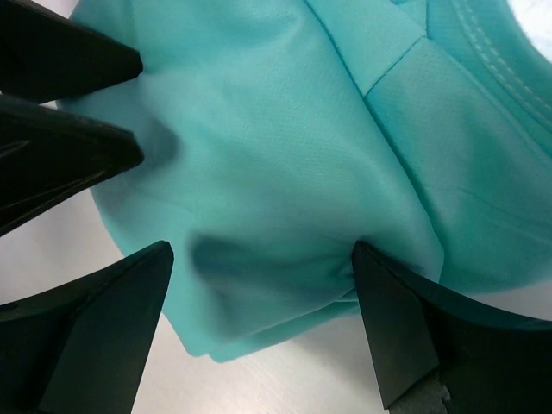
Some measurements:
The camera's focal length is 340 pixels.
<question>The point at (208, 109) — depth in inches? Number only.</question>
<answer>6.4</answer>
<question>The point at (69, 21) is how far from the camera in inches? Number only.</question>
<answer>6.8</answer>
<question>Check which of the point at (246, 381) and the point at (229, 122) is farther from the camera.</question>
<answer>point at (246, 381)</answer>
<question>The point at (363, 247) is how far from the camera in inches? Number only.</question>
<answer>5.3</answer>
